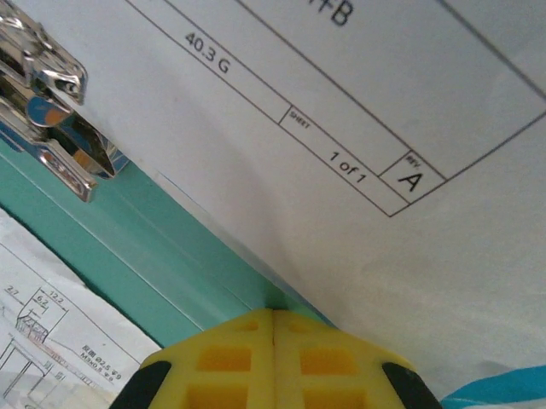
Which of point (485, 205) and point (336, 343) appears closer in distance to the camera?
point (485, 205)

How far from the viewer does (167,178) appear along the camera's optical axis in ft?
0.231

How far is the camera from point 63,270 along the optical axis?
0.359 ft

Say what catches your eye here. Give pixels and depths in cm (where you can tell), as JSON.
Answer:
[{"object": "white sheet", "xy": [358, 128]}, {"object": "metal clip", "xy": [51, 111], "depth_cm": 6.9}]

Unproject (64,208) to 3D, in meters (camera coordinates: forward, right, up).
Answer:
(0.096, -0.060, -0.001)

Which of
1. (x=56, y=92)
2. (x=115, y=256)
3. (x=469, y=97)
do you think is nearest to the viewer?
(x=469, y=97)

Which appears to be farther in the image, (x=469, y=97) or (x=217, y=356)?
(x=217, y=356)

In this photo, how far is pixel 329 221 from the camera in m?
0.060

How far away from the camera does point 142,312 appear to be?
0.352ft

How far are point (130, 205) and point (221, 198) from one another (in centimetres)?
3.0

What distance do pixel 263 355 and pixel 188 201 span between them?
0.035 meters

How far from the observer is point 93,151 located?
0.072 meters

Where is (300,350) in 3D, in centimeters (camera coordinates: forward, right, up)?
(7.0, 0.6, -3.0)

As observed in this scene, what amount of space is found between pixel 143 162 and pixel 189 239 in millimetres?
21

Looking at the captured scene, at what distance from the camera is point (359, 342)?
0.072 m

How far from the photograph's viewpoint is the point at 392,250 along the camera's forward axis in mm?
60

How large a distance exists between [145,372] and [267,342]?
2.5 centimetres

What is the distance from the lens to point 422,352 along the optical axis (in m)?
0.073
